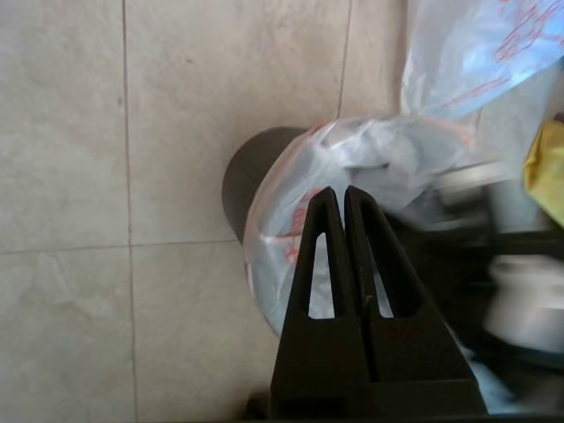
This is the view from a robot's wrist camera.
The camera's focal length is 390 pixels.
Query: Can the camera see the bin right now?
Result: Yes.
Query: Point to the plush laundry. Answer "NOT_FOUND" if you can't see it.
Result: NOT_FOUND
